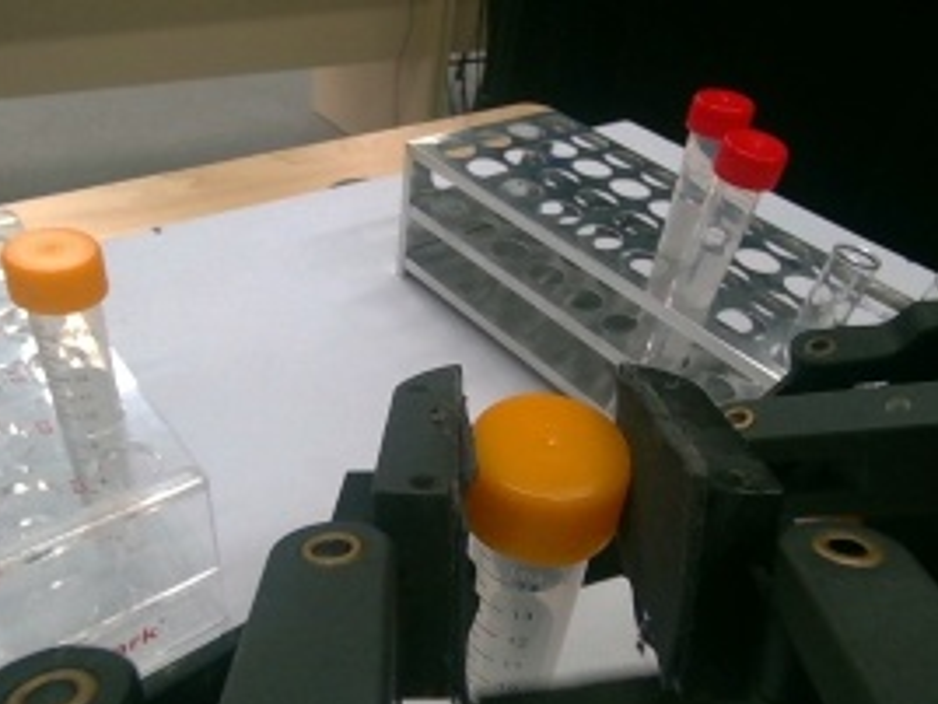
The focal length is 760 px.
Using clock directions with 12 straight ahead, is the red screw cap at (754, 152) nearer 3 o'clock or 9 o'clock for someone in front of the camera facing it?
9 o'clock
If this photo were turned upside down, would the orange cap at (547, 492) show up to the right or left of the red screw cap at (754, 152)?
right
If the image were displayed upside down on a monitor, which of the red screw cap at (754, 152) or the orange cap at (547, 492) would a viewer see further up the screen?
the orange cap
Which wording, closer to or farther from, turns 'the red screw cap at (754, 152) is ___ the lens than the orange cap at (547, 492)' into a correct statement?
farther from
